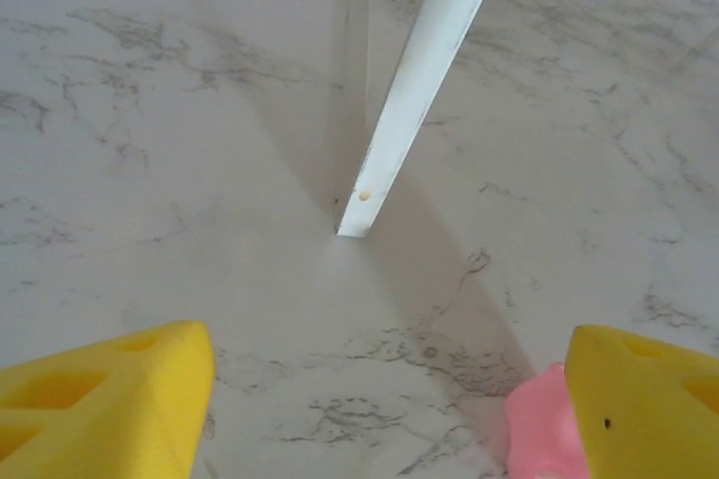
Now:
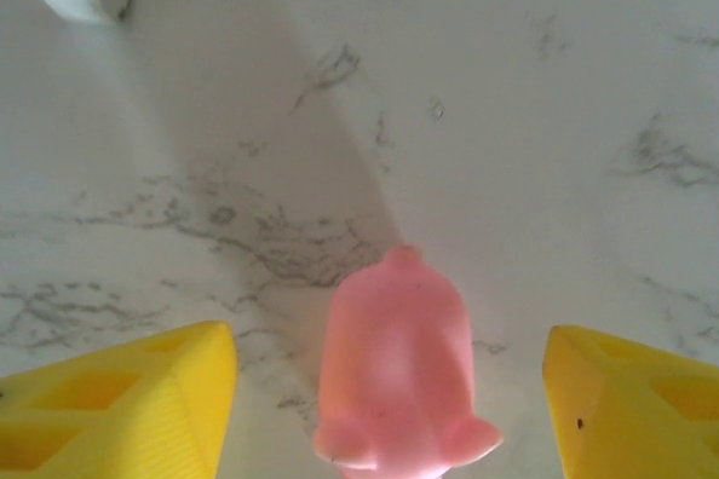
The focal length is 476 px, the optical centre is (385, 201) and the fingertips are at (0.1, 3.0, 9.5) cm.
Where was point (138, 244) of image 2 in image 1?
[385, 372]
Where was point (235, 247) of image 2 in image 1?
[440, 372]
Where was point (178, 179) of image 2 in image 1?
[402, 330]
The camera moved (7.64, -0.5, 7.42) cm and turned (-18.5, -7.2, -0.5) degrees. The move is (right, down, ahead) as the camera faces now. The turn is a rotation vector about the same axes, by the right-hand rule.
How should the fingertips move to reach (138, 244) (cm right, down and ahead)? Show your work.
Match in image 1: (385, 372)
Lens distortion: small
Corrected for the turn = (385, 372) rotated by (18.5, 7.2, 0.5) degrees = (443, 212)
Parallax in x = 443 - 138 = 305 px
Pixels from centre = 443 - 385 = 58 px
Depth = (focal length × move right - pixels from centre × move ahead) / parallax = (476 × 7.64 - 58 × 7.42) / 305 = (3636.64 - 430.36) / 305 = 3206.28 / 305 = 10.5 cm
Right of the camera = (x - centre x) × depth / focal length = (138 - 385) × 10.5 / 476 = -5.4 cm
Down from the camera = (y - centre y) × depth / focal length = (244 - 201) × 10.5 / 476 = 0.9 cm
Offset = (right, down, depth) - fingertips = (-5.4, 0.9, 10.5) - (0.1, 3.0, 9.5) = (-5.5, -2.1, 1.0) cm
Between the fingers? no
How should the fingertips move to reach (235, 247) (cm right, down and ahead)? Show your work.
Match in image 1: (440, 372)
Lens distortion: small
Corrected for the turn = (440, 372) rotated by (18.5, 7.2, 0.5) degrees = (496, 214)
Parallax in x = 496 - 235 = 261 px
Pixels from centre = 496 - 385 = 111 px
Depth = (focal length × move right - pixels from centre × move ahead) / parallax = (476 × 7.64 - 111 × 7.42) / 261 = (3636.64 - 823.62) / 261 = 2813.02 / 261 = 10.8 cm
Right of the camera = (x - centre x) × depth / focal length = (235 - 385) × 10.8 / 476 = -3.4 cm
Down from the camera = (y - centre y) × depth / focal length = (247 - 201) × 10.8 / 476 = 1.0 cm
Offset = (right, down, depth) - fingertips = (-3.4, 1.0, 10.8) - (0.1, 3.0, 9.5) = (-3.5, -2.0, 1.3) cm
Between the fingers? no
